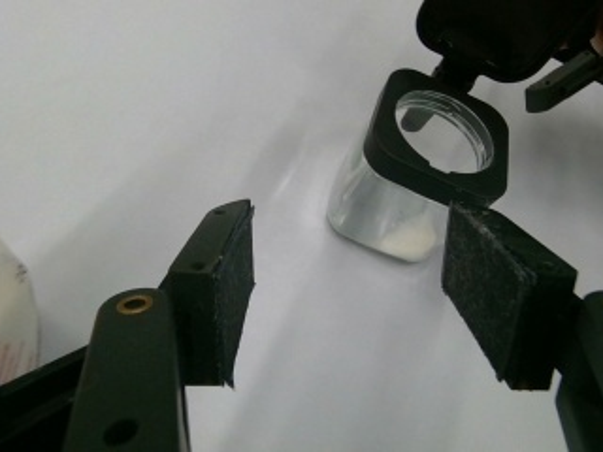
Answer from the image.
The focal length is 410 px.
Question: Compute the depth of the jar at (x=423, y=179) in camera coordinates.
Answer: About 19.3 centimeters

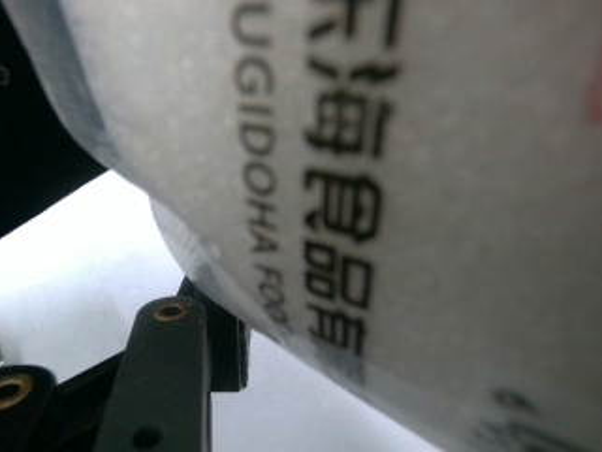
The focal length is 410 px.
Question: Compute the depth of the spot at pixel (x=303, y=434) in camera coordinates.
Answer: About 17.6 centimeters

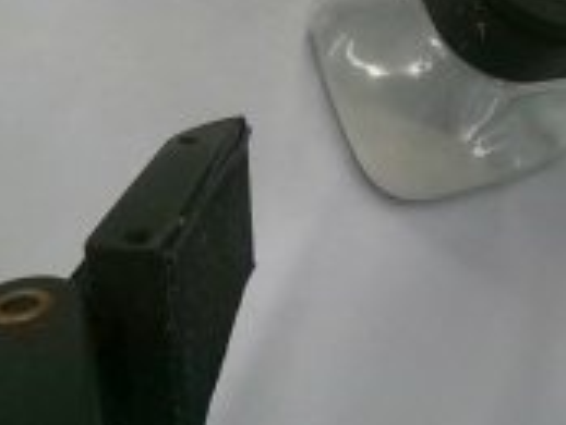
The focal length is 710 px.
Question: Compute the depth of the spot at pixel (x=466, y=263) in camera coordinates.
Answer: About 19.5 centimeters

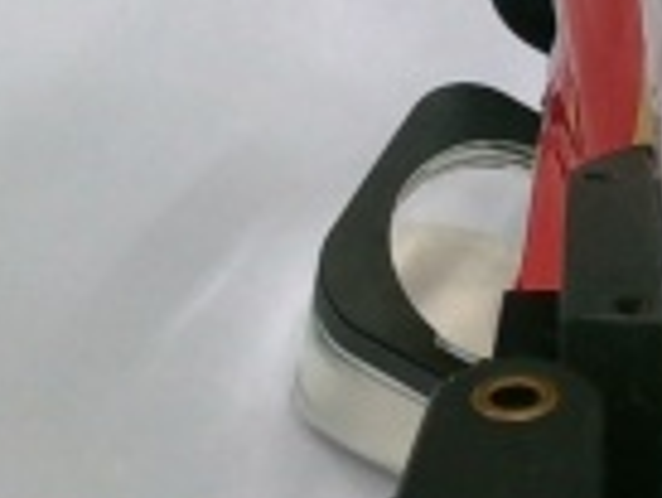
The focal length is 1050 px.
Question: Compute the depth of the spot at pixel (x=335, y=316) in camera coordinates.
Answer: About 23.0 centimeters

